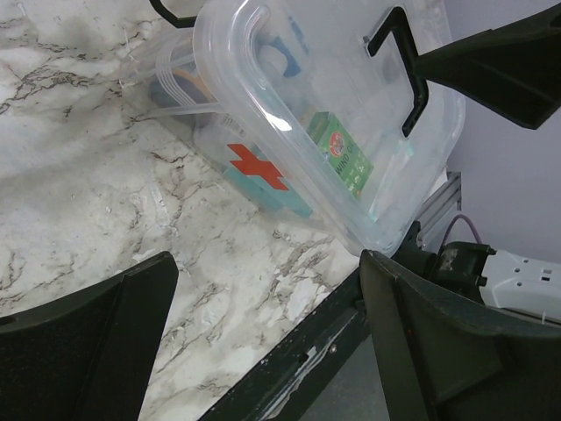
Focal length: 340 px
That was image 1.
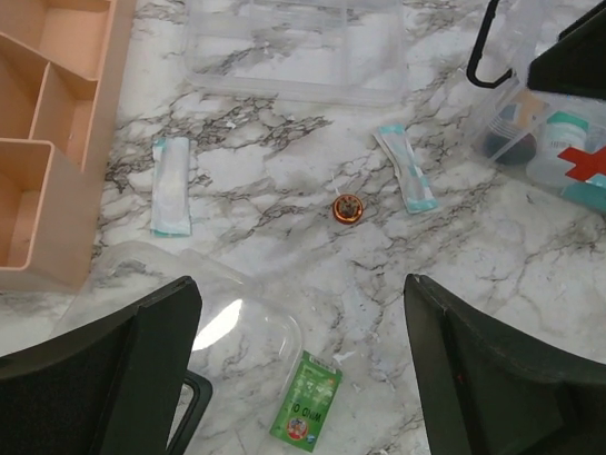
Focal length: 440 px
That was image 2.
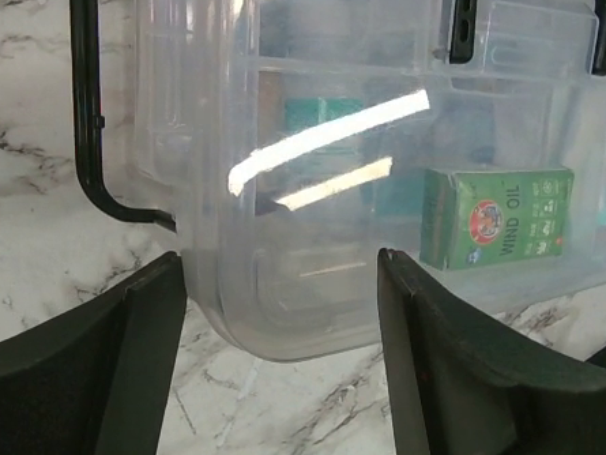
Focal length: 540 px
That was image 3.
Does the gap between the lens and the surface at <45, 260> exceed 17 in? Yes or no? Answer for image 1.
No
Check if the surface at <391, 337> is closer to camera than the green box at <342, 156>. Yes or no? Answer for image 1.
Yes
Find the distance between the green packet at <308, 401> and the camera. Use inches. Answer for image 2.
12.3
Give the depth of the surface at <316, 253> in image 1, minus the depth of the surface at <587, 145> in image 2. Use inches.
3.6
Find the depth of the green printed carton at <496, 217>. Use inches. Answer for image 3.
7.0
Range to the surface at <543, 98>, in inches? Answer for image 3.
6.8
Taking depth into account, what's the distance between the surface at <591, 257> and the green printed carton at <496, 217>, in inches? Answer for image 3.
2.5
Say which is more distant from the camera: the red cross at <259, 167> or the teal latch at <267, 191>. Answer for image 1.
teal latch
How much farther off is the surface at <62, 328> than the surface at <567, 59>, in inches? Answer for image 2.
6.4
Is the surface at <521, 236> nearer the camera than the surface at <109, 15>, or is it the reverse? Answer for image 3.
surface at <521, 236>
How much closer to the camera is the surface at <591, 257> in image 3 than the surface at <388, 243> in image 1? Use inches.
2.2
